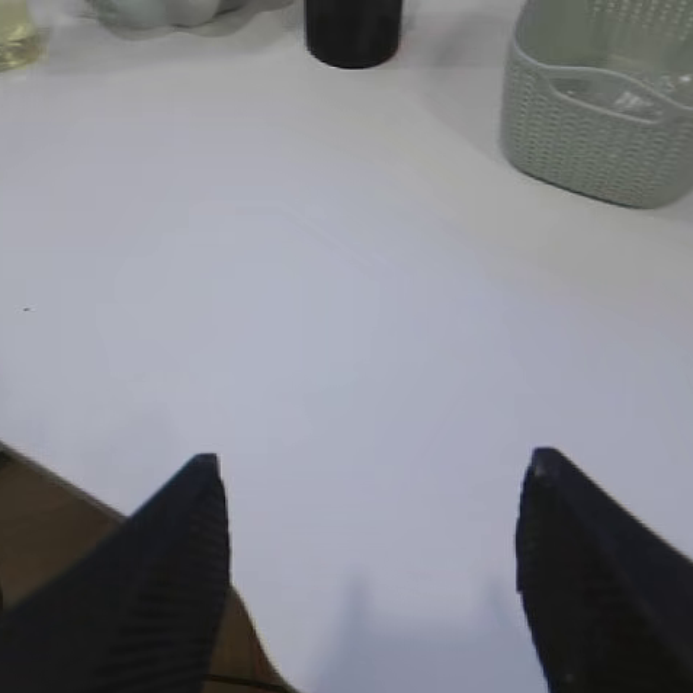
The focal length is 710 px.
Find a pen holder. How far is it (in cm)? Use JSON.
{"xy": [353, 35], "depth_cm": 55.8}
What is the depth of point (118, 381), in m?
0.392
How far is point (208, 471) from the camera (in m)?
0.108
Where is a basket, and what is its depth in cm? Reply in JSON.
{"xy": [635, 138], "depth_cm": 43.8}
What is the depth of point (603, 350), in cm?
41.8
